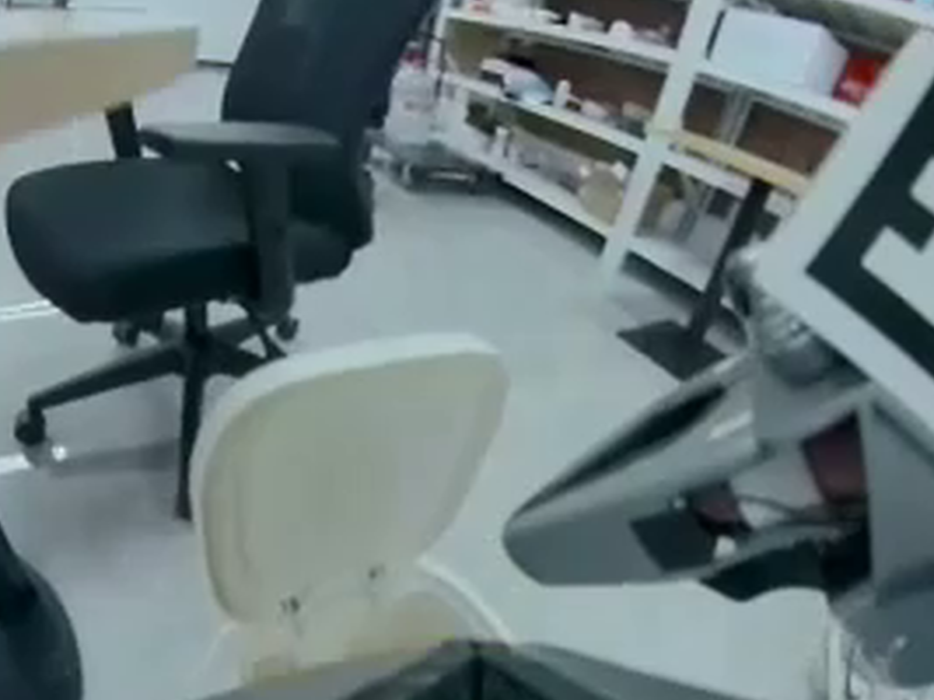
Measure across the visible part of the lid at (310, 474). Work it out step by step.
Actual size ≈ 17.4 cm
Opposite edges: (199, 518), (503, 401)
Size in pixels = √((503 − 199)² + (518 − 401)²) = 326 px
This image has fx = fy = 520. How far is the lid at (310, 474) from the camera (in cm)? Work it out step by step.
Depth = focal length × actual size / size in pixels = 520 × 17.4 / 326 = 27.8 cm
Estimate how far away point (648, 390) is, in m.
1.530
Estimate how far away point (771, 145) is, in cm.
218.3
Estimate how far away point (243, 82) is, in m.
0.869
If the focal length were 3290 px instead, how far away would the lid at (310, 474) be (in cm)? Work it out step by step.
Depth = focal length × actual size / size in pixels = 3290 × 17.4 / 326 = 175.6 cm
